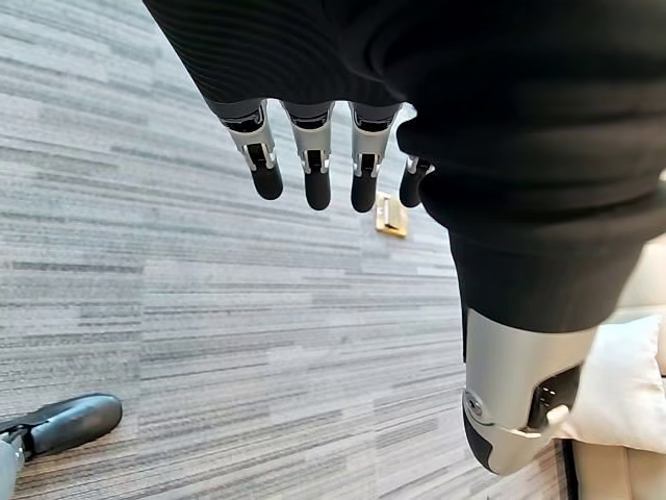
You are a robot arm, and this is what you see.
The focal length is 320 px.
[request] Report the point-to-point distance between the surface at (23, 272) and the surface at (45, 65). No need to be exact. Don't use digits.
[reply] Thirty-six centimetres.
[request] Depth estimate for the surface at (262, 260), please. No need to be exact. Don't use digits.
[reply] Sixty-nine centimetres.
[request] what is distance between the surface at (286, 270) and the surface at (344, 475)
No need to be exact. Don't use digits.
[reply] Forty-eight centimetres.
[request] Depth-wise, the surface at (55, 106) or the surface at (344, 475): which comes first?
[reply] The surface at (55, 106).
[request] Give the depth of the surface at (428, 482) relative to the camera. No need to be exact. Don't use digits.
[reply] Eighty-seven centimetres.
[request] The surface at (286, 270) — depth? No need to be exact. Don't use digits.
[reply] Seventy-two centimetres.
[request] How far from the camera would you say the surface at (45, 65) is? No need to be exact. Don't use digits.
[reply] Fifty-four centimetres.
